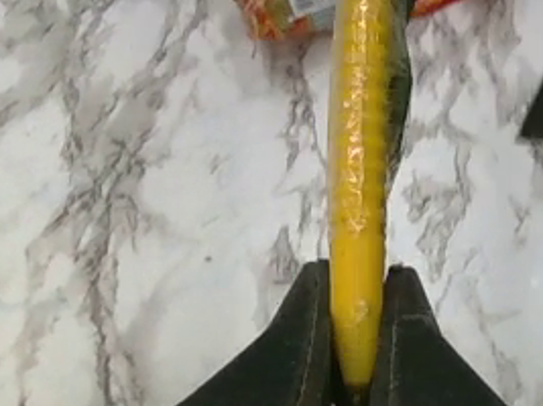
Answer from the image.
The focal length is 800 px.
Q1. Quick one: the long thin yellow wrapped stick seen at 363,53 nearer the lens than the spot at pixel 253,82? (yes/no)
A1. Yes

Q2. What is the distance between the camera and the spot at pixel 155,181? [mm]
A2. 539 millimetres

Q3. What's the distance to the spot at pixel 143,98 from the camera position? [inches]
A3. 22.5 inches

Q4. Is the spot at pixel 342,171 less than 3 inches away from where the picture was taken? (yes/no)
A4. No

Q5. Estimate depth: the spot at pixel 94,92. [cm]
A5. 58.2 centimetres

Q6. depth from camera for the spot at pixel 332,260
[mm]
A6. 120 millimetres

